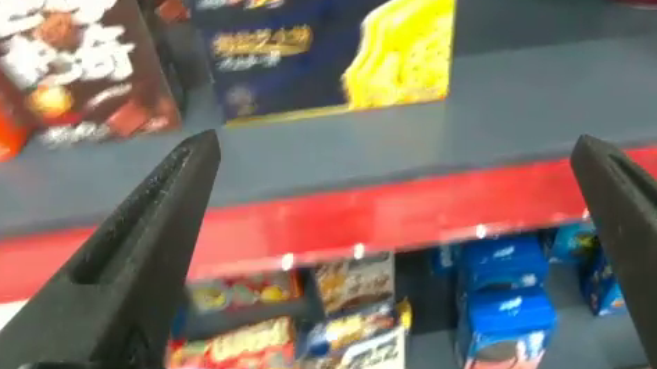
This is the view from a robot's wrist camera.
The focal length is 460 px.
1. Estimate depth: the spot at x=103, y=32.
10.3 in
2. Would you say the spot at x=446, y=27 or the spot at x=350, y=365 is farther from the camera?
The spot at x=350, y=365
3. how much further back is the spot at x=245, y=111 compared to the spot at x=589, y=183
7.9 in
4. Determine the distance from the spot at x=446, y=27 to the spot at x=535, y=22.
6.6 in
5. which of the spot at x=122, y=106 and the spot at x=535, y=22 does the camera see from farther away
The spot at x=535, y=22
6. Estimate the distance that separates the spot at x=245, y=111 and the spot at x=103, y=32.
3.6 in
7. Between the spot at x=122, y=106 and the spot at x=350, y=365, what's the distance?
13.2 in
